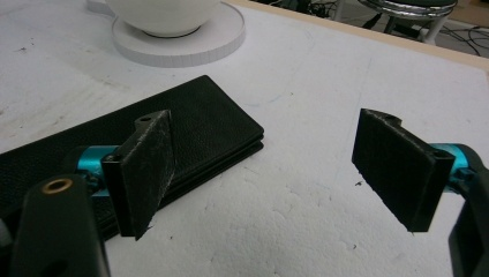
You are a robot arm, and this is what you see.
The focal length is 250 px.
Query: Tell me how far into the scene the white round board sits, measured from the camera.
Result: 30.5 centimeters
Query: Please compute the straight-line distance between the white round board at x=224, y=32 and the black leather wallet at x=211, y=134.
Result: 17.1 centimeters
